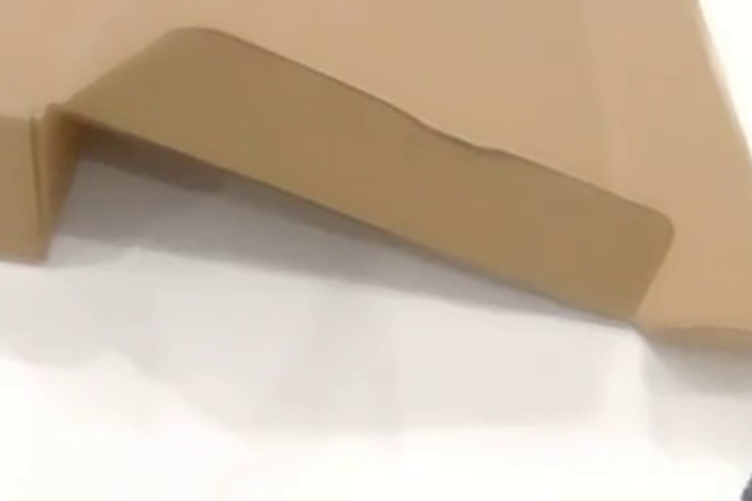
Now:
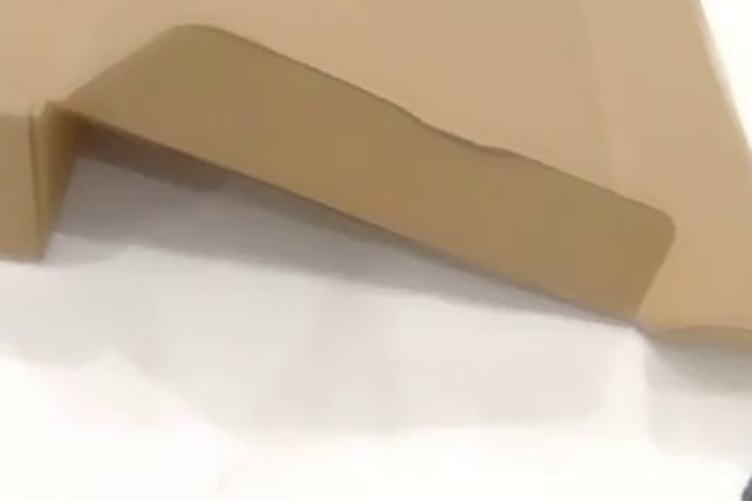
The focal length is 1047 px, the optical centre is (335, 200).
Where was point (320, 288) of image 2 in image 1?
[321, 290]
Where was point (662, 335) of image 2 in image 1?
[661, 336]
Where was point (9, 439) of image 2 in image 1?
[12, 441]
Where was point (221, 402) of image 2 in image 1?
[223, 404]
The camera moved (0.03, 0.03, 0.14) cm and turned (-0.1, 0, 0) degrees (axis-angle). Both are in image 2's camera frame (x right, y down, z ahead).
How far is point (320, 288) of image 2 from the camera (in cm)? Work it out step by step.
Same point in image 1: (321, 290)
Lens distortion: small
Corrected for the turn = (321, 290) rotated by (0.1, 0, 0) degrees = (321, 288)
Disparity in x = 321 - 320 = 1 px, too small to triangulate
Depth by eye ≈ 35.2 cm
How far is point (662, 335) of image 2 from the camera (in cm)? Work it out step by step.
Same point in image 1: (661, 336)
Lens distortion: small
Corrected for the turn = (661, 336) rotated by (0.1, 0, 0) degrees = (661, 334)
Disparity in x = 661 - 662 = -1 px, too small to triangulate
Depth by eye ≈ 35.7 cm
